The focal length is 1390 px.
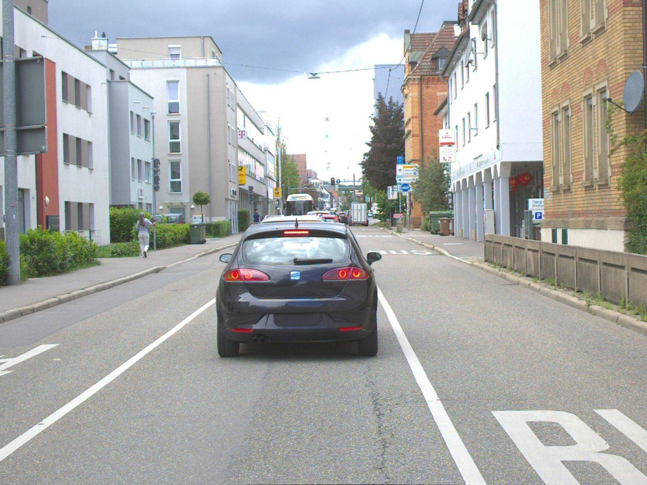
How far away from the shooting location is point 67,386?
42.7 ft

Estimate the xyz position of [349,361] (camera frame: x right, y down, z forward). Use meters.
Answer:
(0.28, 1.23, 14.40)

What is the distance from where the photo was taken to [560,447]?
9.33m

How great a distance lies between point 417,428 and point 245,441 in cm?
131

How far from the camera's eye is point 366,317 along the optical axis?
14.0m

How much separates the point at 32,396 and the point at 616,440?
545 centimetres

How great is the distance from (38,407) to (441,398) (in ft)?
11.1

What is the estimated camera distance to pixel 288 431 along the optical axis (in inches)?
392

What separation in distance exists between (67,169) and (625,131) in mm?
37242

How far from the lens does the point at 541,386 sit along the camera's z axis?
12.4 meters

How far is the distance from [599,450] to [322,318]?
5129 mm

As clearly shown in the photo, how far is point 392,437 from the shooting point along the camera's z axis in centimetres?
975

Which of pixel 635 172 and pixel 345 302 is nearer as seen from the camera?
pixel 345 302

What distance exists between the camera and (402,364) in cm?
1421

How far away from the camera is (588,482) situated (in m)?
8.12

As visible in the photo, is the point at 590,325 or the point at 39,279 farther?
the point at 39,279

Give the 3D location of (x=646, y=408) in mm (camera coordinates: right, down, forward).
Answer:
(2572, 1317, 11001)

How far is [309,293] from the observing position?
45.8ft

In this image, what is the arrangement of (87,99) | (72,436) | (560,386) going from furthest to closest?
(87,99), (560,386), (72,436)

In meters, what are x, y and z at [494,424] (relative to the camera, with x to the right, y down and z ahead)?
(1.27, 1.34, 10.28)

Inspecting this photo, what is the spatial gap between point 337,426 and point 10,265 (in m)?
20.8

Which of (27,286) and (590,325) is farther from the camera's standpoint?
(27,286)

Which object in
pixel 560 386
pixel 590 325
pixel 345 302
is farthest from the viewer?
pixel 590 325
